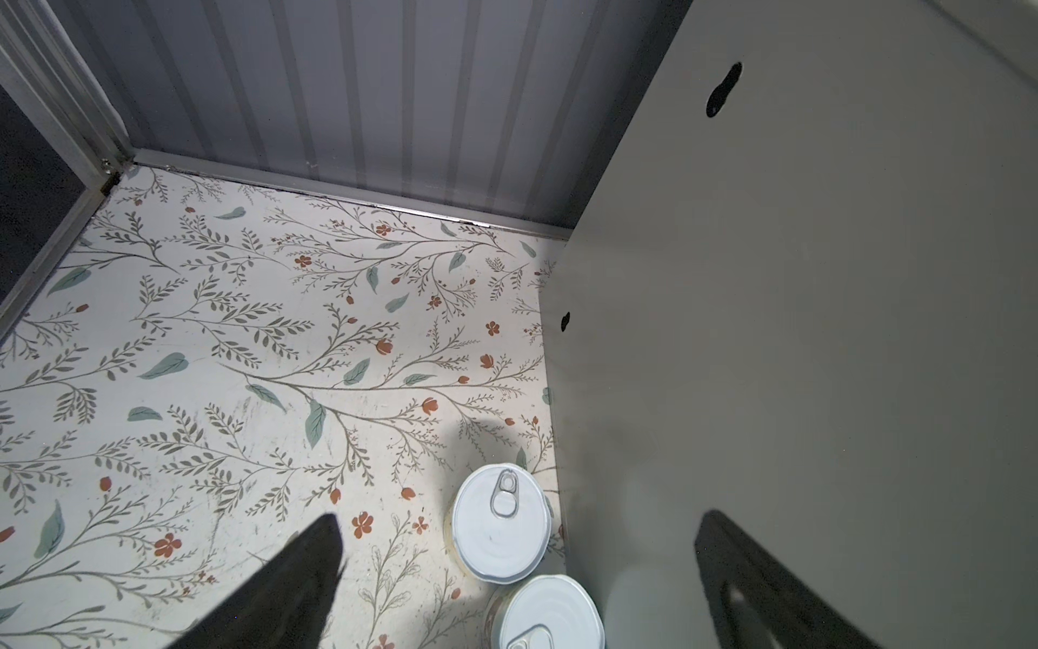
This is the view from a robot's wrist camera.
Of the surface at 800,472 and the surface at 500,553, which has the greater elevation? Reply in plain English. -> The surface at 800,472 is higher.
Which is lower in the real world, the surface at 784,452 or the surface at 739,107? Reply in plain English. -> The surface at 784,452 is lower.
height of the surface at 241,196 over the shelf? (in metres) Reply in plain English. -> It's 0.00 m up.
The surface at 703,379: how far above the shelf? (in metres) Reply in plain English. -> Its height is 0.21 m.
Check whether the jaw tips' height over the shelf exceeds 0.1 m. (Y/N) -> Y
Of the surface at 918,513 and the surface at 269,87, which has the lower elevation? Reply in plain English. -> It's the surface at 269,87.
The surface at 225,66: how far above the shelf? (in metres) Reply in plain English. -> It's 0.09 m up.
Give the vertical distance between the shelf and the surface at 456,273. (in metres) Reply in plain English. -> It's 0.00 m up.
